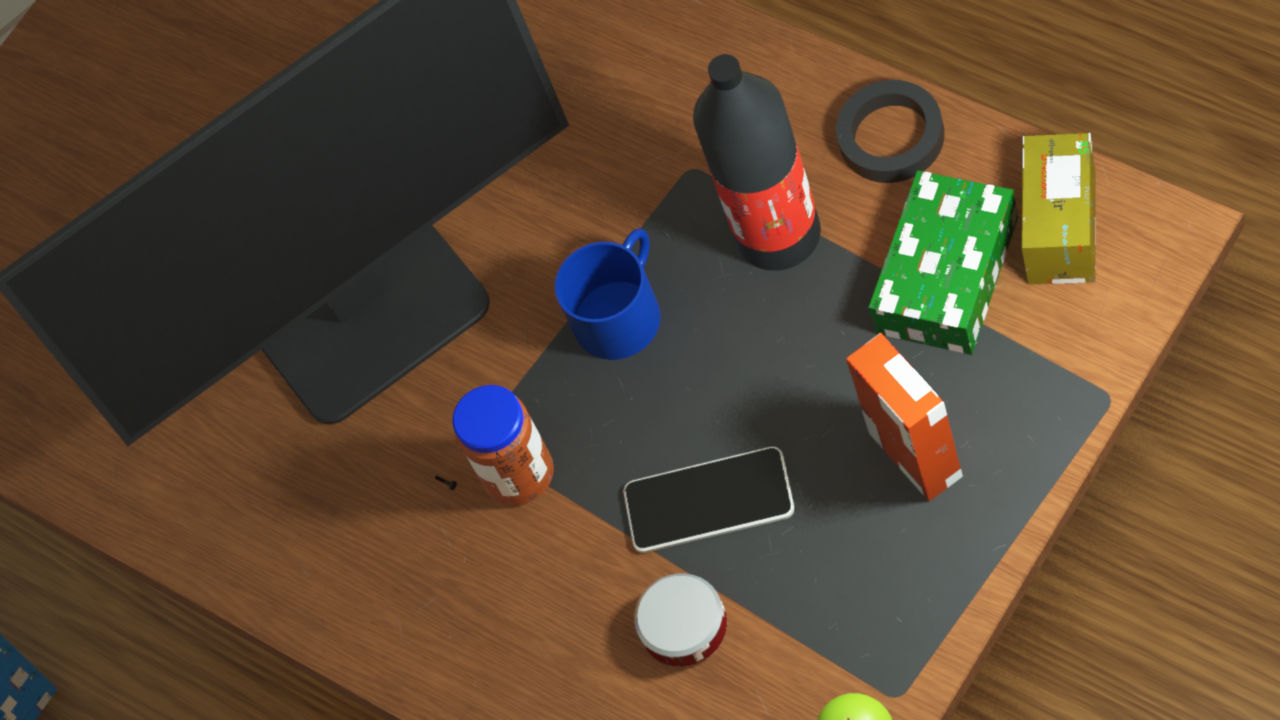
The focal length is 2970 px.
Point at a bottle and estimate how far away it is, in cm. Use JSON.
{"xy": [756, 167], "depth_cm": 283.2}
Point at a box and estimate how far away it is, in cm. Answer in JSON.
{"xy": [1058, 208], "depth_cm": 288.7}
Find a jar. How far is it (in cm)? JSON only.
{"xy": [502, 445], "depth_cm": 283.3}
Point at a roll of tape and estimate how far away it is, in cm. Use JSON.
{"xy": [879, 100], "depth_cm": 305.7}
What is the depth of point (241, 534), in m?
2.993
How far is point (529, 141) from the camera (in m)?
3.026
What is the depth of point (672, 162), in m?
3.092
